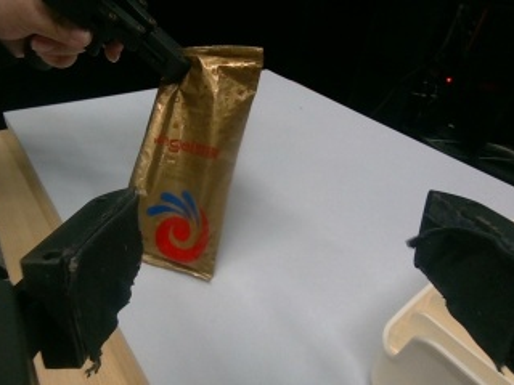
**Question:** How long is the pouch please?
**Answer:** 0.189 m

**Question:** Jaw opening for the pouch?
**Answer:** 0.080 m

